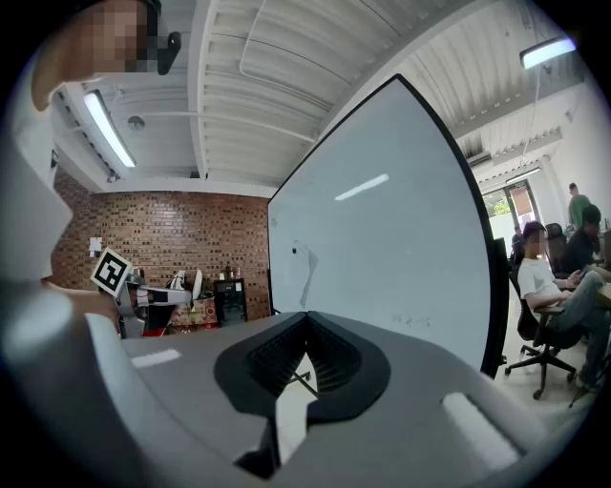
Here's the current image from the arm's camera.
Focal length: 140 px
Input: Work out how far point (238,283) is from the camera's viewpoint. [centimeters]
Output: About 176.3 cm
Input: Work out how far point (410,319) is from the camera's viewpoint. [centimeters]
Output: About 28.6 cm
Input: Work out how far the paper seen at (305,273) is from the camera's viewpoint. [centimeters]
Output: About 67.7 cm
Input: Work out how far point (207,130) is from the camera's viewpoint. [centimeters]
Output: About 125.4 cm
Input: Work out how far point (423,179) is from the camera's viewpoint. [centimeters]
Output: About 26.3 cm
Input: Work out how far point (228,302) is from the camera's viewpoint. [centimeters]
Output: About 167.5 cm
